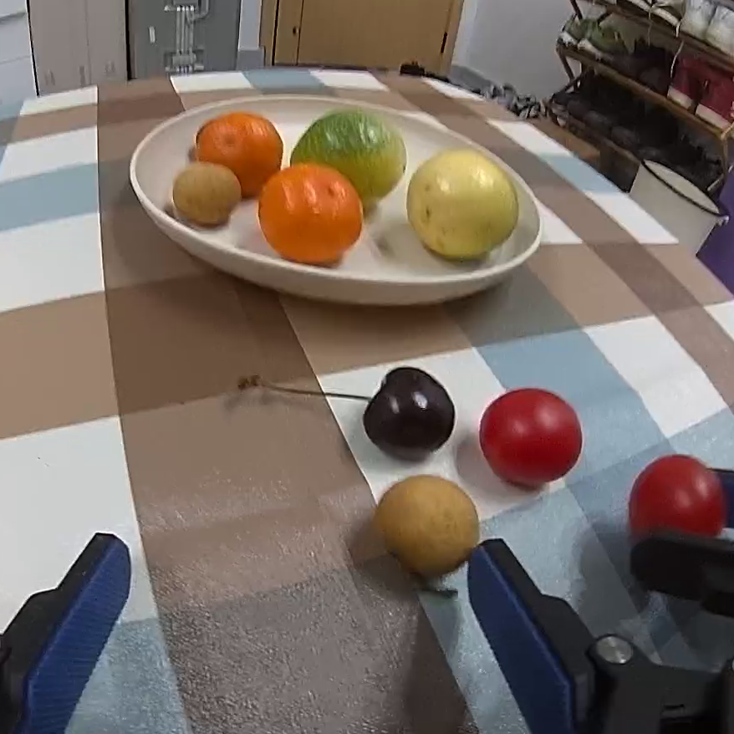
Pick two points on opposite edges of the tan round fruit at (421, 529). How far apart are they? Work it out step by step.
Real size ≈ 2.9 cm
Edge pixels: (395, 556), (461, 490)
Size in the image = √((461 − 395)² + (556 − 490)²) = 93 px
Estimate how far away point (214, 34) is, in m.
1.511
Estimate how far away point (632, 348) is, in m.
0.257
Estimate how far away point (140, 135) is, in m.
0.364
